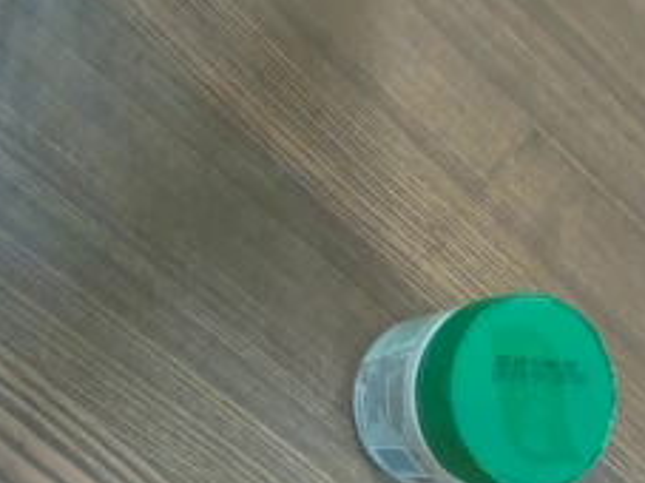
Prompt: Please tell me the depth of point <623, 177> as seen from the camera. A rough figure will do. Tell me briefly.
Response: I'd estimate 436 mm.

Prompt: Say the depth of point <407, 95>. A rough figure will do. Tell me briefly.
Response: It's about 401 mm away.

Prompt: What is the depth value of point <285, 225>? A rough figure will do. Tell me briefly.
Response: I'd estimate 369 mm.

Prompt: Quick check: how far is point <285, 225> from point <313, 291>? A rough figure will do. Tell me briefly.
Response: The distance is about 28 mm.

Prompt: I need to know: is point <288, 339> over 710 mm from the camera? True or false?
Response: False.

